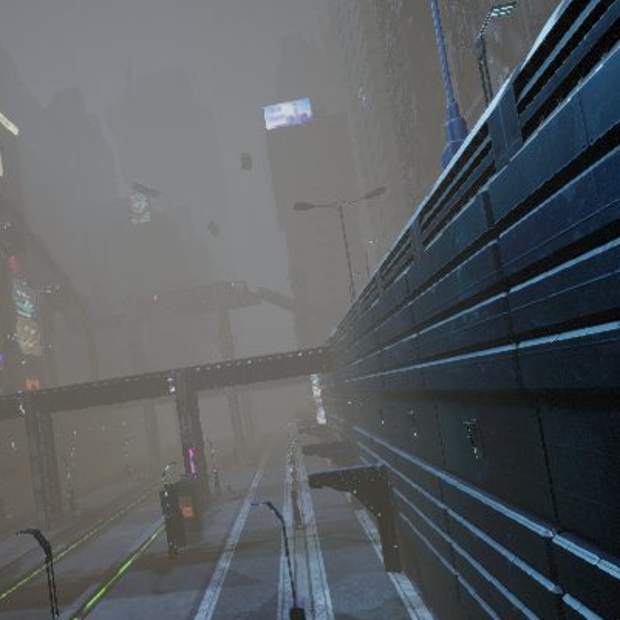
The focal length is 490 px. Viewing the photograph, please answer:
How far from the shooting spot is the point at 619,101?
238 inches

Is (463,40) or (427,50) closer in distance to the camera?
(463,40)

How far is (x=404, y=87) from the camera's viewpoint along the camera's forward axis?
180 ft

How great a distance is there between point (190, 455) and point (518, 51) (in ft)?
118

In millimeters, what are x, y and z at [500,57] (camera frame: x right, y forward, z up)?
(12942, 39939, 17413)

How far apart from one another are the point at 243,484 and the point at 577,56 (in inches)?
1907

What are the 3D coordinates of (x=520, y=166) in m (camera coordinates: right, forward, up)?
(3.01, 8.19, 2.04)

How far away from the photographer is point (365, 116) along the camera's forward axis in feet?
279

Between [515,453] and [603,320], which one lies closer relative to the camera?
[603,320]

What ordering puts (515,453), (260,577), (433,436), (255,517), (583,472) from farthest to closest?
(255,517) > (260,577) > (433,436) > (515,453) > (583,472)

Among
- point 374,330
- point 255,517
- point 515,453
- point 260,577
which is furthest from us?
point 255,517

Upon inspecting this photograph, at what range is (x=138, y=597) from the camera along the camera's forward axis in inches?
851

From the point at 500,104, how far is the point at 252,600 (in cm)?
2028

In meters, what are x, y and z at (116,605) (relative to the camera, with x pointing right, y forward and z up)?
(-9.12, 20.89, -14.01)

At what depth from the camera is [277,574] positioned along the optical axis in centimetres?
2320

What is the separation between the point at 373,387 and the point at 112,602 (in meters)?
16.3

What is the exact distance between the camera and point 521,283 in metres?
8.96

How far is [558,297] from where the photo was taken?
24.6 feet

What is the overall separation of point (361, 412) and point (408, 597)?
11469 millimetres

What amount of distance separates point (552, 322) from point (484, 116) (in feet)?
17.1

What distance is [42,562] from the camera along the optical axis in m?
30.2

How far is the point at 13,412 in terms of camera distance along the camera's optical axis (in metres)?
38.8
